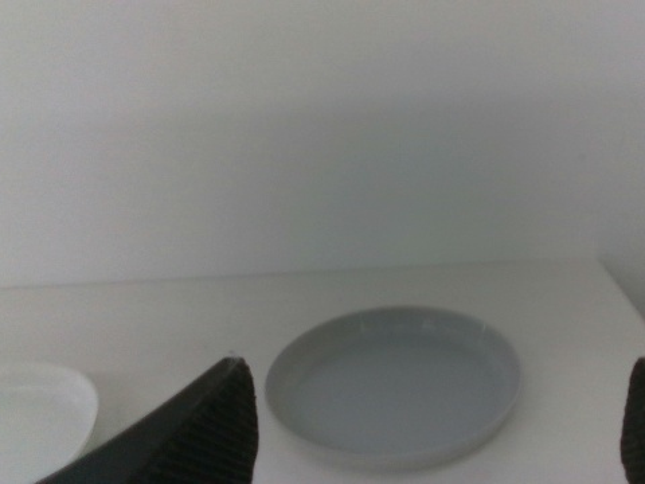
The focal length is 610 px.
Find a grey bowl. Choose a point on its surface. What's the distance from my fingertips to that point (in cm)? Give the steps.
Where the fingertips would meet: pixel (442, 402), depth ≈ 11.9 cm
Grey bowl: pixel (391, 383), depth ≈ 47.0 cm
Ahead = object depth - fingertip depth = 47.0 - 11.9 = 35.1 cm
Right of the fingertips ≈ -2.0 cm
Down from the fingertips ≈ 7.9 cm
Distance = sqrt(ahead^2 + right^2 + down^2) = sqrt(35.1^2 + (-2.0)^2 + 7.9^2) = 36.0 cm
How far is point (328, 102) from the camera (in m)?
0.604
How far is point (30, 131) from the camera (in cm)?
60.8
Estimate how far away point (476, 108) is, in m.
0.609
